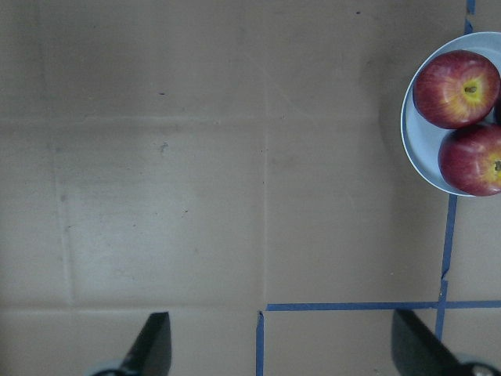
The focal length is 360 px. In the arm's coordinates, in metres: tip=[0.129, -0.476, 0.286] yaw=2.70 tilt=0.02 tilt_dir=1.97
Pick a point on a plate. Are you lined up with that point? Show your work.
Plate: pixel (421, 137)
Going straight down, the gripper lands at: (259, 206)
Offset right in the image ≈ 0.191 m
Offset up in the image ≈ 0.079 m
Image right, in the arm's axes = (cos(yaw), sin(yaw)) = (cos(2.70), sin(2.70)) = (-0.904, 0.427)
Image up, in the arm's axes = (-sin(yaw), cos(yaw)) = (-0.427, -0.904)
Move = offset right × image right + offset up × image up = 0.191 × (-0.904, 0.427) + 0.079 × (-0.427, -0.904) = (-0.206, 0.010) m
Target = tip + move = (0.129, -0.476) + (-0.206, 0.010) = (-0.077, -0.466) m
Length of the move = √((-0.206)² + 0.010²) = 0.206 m
Lined up (within 0.02 m)? 0.206 ≥ 0.02, so no
